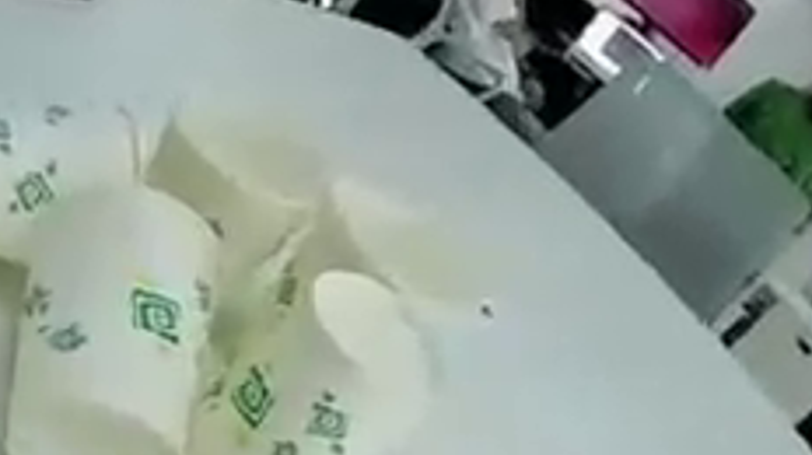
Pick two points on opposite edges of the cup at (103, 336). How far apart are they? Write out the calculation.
True span ≈ 5.7 cm
Edge pixels: (17, 326), (201, 349)
Span in pixels = √((201 − 17)² + (349 − 326)²) = 185 px
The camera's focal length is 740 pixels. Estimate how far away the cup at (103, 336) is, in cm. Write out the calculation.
Depth = focal length × true span / span in pixels = 740 × 5.7 / 185 = 22.8 cm
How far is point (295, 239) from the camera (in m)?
0.276
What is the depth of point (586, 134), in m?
1.276
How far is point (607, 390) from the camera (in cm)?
55.3
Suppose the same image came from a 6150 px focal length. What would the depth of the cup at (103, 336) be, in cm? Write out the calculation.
Depth = focal length × true span / span in pixels = 6150 × 5.7 / 185 = 189.5 cm
